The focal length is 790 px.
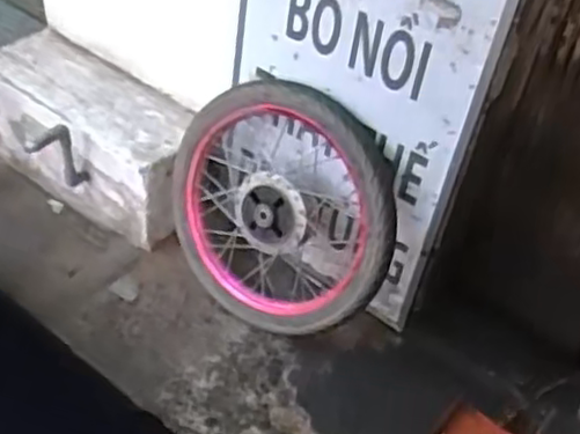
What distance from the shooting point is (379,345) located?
1.761 m

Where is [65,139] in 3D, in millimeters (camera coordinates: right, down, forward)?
(-512, -177, 1784)

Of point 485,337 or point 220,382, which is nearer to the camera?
point 220,382

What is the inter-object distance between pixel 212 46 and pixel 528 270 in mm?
889

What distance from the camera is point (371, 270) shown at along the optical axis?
1.564 meters

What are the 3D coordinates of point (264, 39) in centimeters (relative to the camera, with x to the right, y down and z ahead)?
(-5.2, -36.0, 158.9)

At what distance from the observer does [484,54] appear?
1.333 m

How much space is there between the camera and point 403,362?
1731 millimetres

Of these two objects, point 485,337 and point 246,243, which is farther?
point 485,337

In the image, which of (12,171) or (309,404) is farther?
(12,171)

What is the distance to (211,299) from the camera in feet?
5.832

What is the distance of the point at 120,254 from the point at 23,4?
820mm

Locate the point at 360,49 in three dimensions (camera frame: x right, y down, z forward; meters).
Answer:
(0.130, -0.311, 1.449)

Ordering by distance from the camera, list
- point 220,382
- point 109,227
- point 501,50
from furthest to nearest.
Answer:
1. point 109,227
2. point 220,382
3. point 501,50

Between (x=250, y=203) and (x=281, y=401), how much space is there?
0.416 metres

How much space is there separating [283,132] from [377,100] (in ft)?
0.763

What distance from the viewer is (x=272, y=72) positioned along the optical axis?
158.5cm

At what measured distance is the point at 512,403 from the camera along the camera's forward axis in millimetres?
1660

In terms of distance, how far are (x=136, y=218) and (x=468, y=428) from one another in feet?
3.246

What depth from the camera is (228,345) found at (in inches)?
67.32

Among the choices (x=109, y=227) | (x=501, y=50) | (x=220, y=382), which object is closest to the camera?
(x=501, y=50)

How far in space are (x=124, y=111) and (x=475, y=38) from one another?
2.772 ft

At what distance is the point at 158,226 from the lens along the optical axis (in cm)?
183.3
